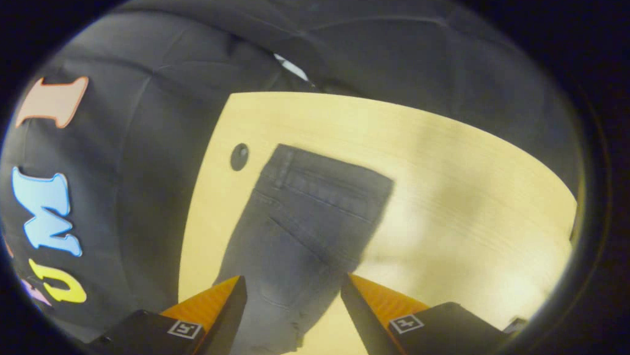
**From the camera, how far is the jeans at (302, 229)?
A. 302 millimeters
B. 212 millimeters**
B

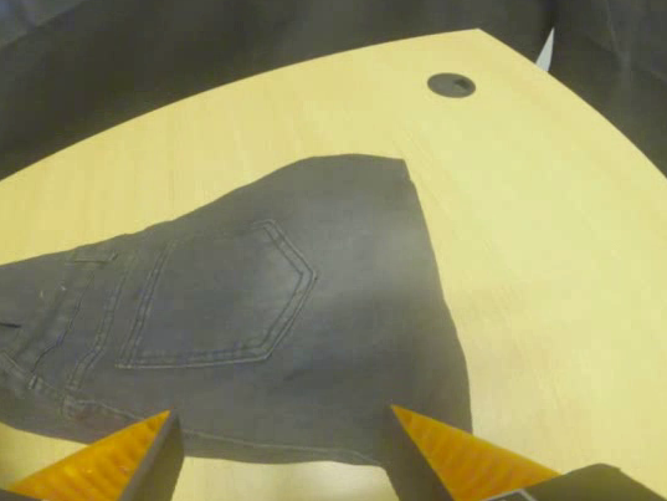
**From the camera, how far is the jeans at (224, 313)?
A. 108 millimeters
B. 232 millimeters**
B

